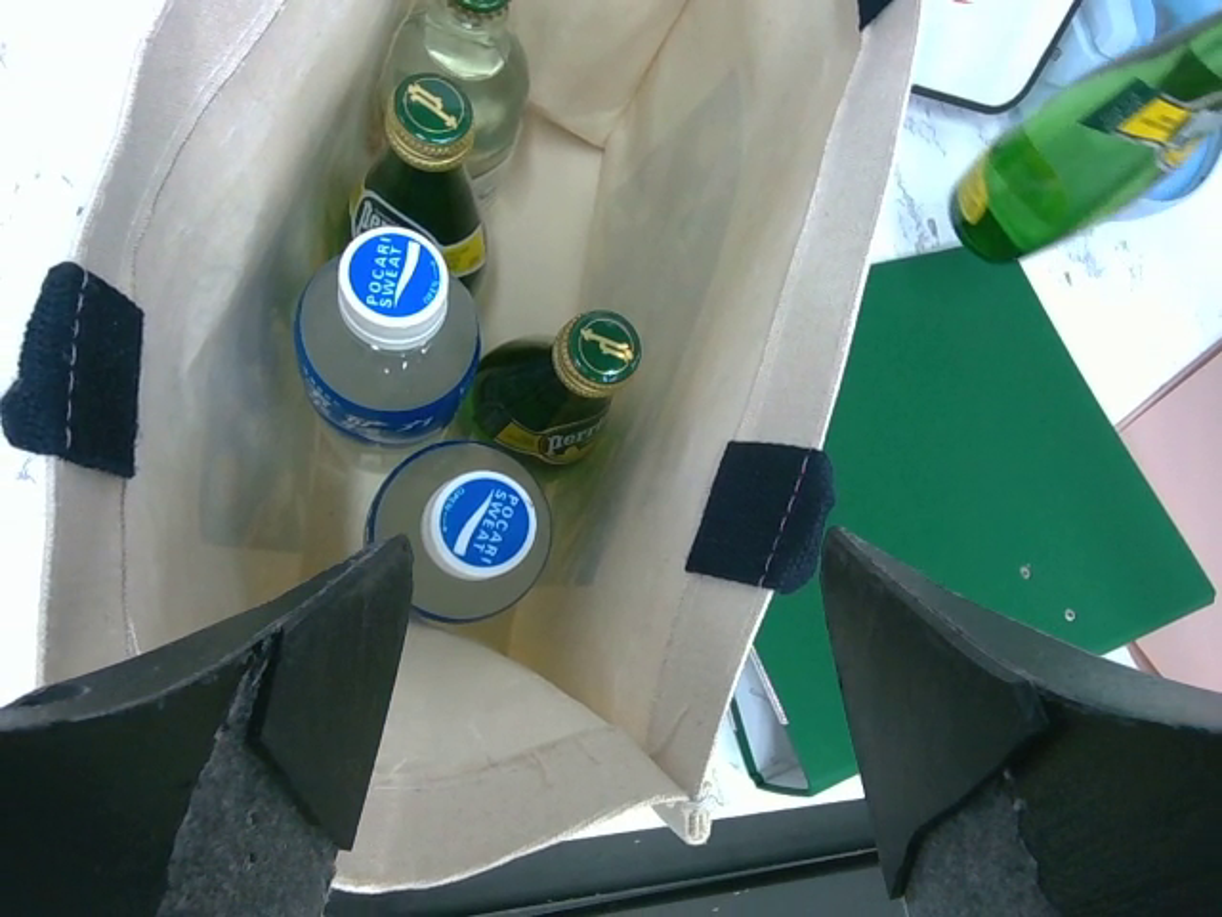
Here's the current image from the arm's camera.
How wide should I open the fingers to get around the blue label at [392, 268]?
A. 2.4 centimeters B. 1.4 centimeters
A. 2.4 centimeters
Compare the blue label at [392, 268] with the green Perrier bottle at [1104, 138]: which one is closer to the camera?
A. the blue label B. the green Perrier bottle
A. the blue label
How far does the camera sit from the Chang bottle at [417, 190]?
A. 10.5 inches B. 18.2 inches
A. 10.5 inches
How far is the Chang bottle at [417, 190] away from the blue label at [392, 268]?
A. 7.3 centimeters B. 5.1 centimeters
A. 7.3 centimeters
